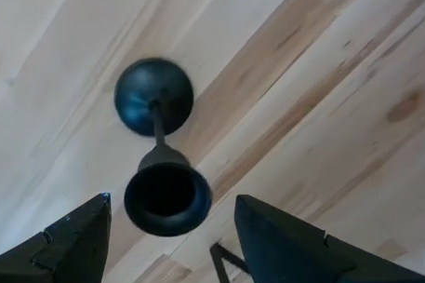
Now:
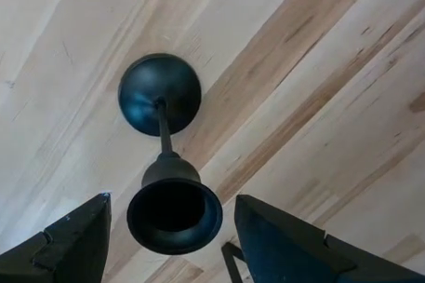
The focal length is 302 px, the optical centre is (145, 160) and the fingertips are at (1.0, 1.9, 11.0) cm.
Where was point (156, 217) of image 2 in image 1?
[151, 201]
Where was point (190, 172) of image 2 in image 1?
[182, 160]
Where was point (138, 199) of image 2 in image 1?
[134, 183]
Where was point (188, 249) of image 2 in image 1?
[181, 230]
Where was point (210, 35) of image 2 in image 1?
[203, 42]
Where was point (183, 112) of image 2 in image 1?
[176, 114]
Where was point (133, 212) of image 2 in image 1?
[130, 196]
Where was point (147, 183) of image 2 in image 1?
[142, 168]
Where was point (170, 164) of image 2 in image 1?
[164, 153]
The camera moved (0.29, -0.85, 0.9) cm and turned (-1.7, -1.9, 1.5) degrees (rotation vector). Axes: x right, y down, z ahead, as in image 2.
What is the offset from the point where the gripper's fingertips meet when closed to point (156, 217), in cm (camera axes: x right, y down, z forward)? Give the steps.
In image 1: (151, 201)
Lens distortion: small
With the camera's turn undone = (151, 201) rotated by (1.7, 1.9, -1.5) degrees = (162, 192)
Shift in y = 192 − 217 = -25 px
Pixels from centre = 192 − 160 = 32 px
Depth = (focal length × move down − pixels from centre × move ahead) ÷ shift = (302 × (-0.85) − 32 × 0.9) ÷ (-25) = (-256.7 − 28.8) ÷ (-25) = -285.5 ÷ (-25) = 11.4 cm
Right of the camera = (x − centre x) × depth ÷ focal length = (156 − 145) × 11.4 ÷ 302 = 0.4 cm
Down from the camera = (y − centre y) × depth ÷ focal length = (217 − 160) × 11.4 ÷ 302 = 2.2 cm
Offset = (right, down, depth) − fingertips = (0.4, 2.2, 11.4) − (1.0, 1.9, 11.0) = (-0.6, 0.3, 0.4) cm
Is that point where the fingertips would close? yes
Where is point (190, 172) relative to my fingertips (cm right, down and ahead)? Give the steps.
In image 1: (182, 160)
Lens distortion: small
With the camera's turn undone = (182, 160) rotated by (1.7, 1.9, -1.5) degrees = (192, 150)
Shift in y = 150 − 172 = -22 px
Pixels from centre = 150 − 160 = -10 px
Depth = (focal length × move down − pixels from centre × move ahead) ÷ shift = (302 × (-0.85) − (-10) × 0.9) ÷ (-22) = (-256.7 − (-9)) ÷ (-22) = -247.7 ÷ (-22) = 11.3 cm
Right of the camera = (x − centre x) × depth ÷ focal length = (190 − 145) × 11.3 ÷ 302 = 1.7 cm
Down from the camera = (y − centre y) × depth ÷ focal length = (172 − 160) × 11.3 ÷ 302 = 0.4 cm
Offset = (right, down, depth) − fingertips = (1.7, 0.4, 11.3) − (1.0, 1.9, 11.0) = (0.7, -1.5, 0.3) cm
Is that point where the fingertips would close? maybe
